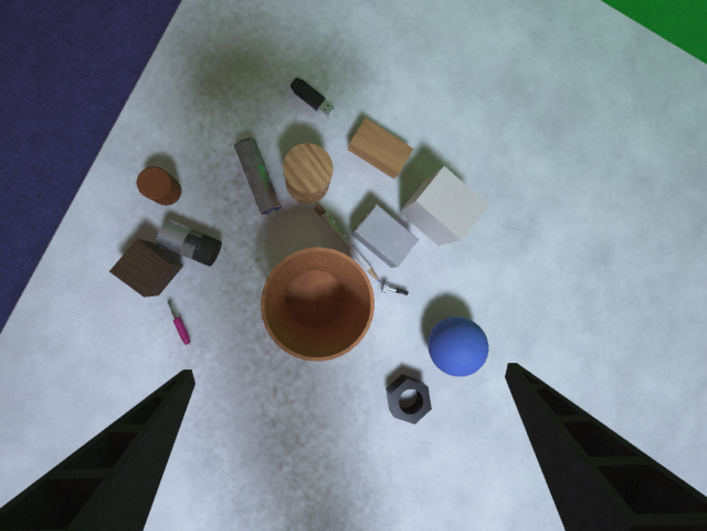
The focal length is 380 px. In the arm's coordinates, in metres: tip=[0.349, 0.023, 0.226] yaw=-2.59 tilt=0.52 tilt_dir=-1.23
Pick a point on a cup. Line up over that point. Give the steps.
Cup: at (317, 304)
Going straight down, the gripper lands at: (316, 307)
Gap right in the image: about 0.000 m
Gap up in the image: about 0.002 m
Image right, in the arm's axes = (cos(yaw), sin(yaw)) = (cos(-2.59), sin(-2.59)) = (-0.852, -0.524)
Image up, in the arm's axes = (-sin(yaw), cos(yaw)) = (0.524, -0.852)
Move = gap right * image right + gap up * image up = 0.000 * (-0.852, -0.524) + 0.002 * (0.524, -0.852) = (0.001, -0.002) m
Goal = tip + move = (0.349, 0.023) + (0.001, -0.002) = (0.350, 0.021) m
Length of the move = sqrt(0.001^2 + (-0.002)^2) = 0.002 m
Lined up before the move (within 0.02 m)? 0.002 < 0.02, so yes
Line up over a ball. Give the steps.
Ball: at (457, 346)
Going straight down, the gripper lands at: (316, 307)
Gap right in the image: about 0.123 m
Gap up in the image: about -0.035 m
Image right, in the arm's axes = (cos(yaw), sin(yaw)) = (cos(-2.59), sin(-2.59)) = (-0.852, -0.524)
Image up, in the arm's axes = (-sin(yaw), cos(yaw)) = (0.524, -0.852)
Move = gap right * image right + gap up * image up = 0.123 * (-0.852, -0.524) + (-0.035) * (0.524, -0.852) = (-0.123, -0.035) m
Goal = tip + move = (0.349, 0.023) + (-0.123, -0.035) = (0.226, -0.012) m
Length of the move = sqrt((-0.123)^2 + (-0.035)^2) = 0.128 m
Lined up before the move (within 0.02 m)? 0.128 >= 0.02, so no
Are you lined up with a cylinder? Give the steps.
Cylinder: at (307, 173)
Going straight down, the gripper lands at: (316, 307)
Gap right in the image: about -0.009 m
Gap up in the image: about 0.121 m
Image right, in the arm's axes = (cos(yaw), sin(yaw)) = (cos(-2.59), sin(-2.59)) = (-0.852, -0.524)
Image up, in the arm's axes = (-sin(yaw), cos(yaw)) = (0.524, -0.852)
Move = gap right * image right + gap up * image up = -0.009 * (-0.852, -0.524) + 0.121 * (0.524, -0.852) = (0.071, -0.098) m
Goal = tip + move = (0.349, 0.023) + (0.071, -0.098) = (0.420, -0.075) m
Length of the move = sqrt(0.071^2 + (-0.098)^2) = 0.121 m
Lined up (within 0.02 m)? 0.121 >= 0.02, so no
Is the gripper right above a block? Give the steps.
Block: at (384, 237)
Going straight down, the gripper lands at: (316, 307)
Gap right in the image: about 0.063 m
Gap up in the image: about 0.067 m
Image right, in the arm's axes = (cos(yaw), sin(yaw)) = (cos(-2.59), sin(-2.59)) = (-0.852, -0.524)
Image up, in the arm's axes = (-sin(yaw), cos(yaw)) = (0.524, -0.852)
Move = gap right * image right + gap up * image up = 0.063 * (-0.852, -0.524) + 0.067 * (0.524, -0.852) = (-0.019, -0.090) m
Goal = tip + move = (0.349, 0.023) + (-0.019, -0.090) = (0.330, -0.067) m
Length of the move = sqrt((-0.019)^2 + (-0.090)^2) = 0.092 m
Lined up (within 0.02 m)? 0.092 >= 0.02, so no
